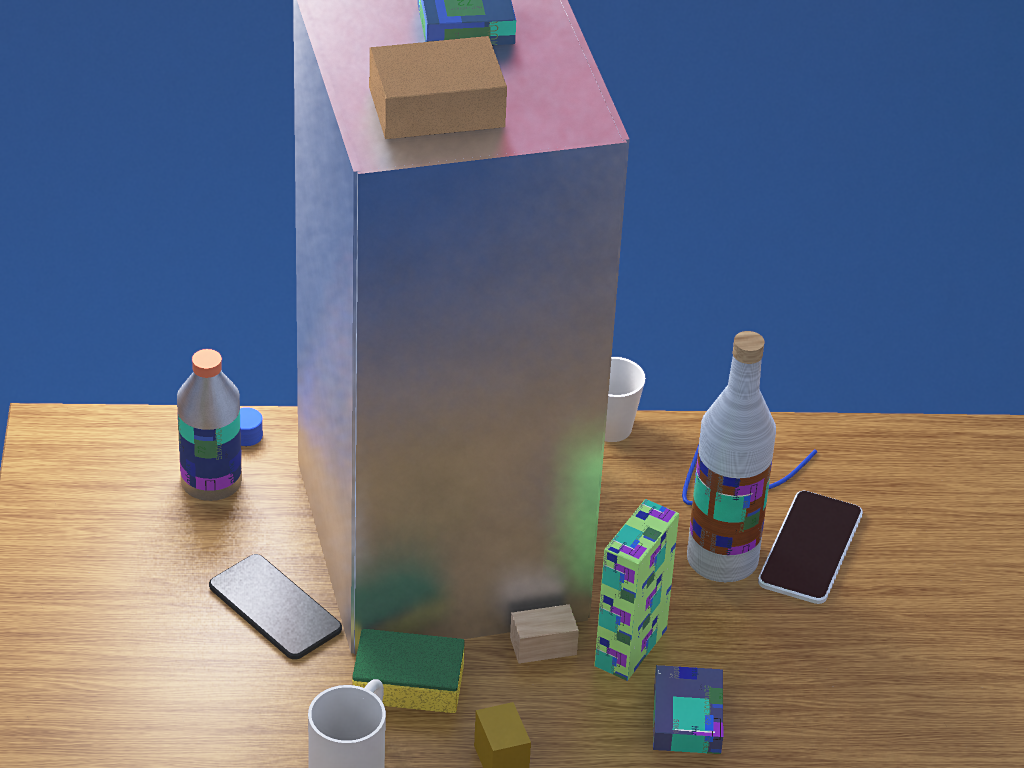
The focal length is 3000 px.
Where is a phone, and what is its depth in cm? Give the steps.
Location: (810, 547)
Edge pixels: (778, 533), (842, 560)
Size in the image = sqrt((842 - 778)**2 + (560 - 533)**2) = 69 px
Physical size ~ 7.5 cm
Distance from the camera = focal length * physical size / size in the image = 3000 * 7.5 / 69 = 326.1 cm
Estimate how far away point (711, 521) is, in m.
3.075
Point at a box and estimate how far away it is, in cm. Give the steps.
Location: (437, 87)
Edge pixels: (371, 94), (504, 80)
Size in the image = sqrt((504 - 371)**2 + (94 - 80)**2) = 134 px
Physical size ~ 12.0 cm
Distance from the camera = focal length * physical size / size in the image = 3000 * 12.0 / 134 = 268.7 cm
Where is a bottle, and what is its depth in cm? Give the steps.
Location: (209, 430)
Edge pixels: (178, 426), (240, 423)
Size in the image = sqrt((240 - 178)**2 + (426 - 423)**2) = 62 px
Physical size ~ 6.4 cm
Distance from the camera = focal length * physical size / size in the image = 3000 * 6.4 / 62 = 309.7 cm
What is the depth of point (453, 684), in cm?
295.1
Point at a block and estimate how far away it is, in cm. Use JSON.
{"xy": [501, 738], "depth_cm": 288.3}
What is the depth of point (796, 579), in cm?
312.2
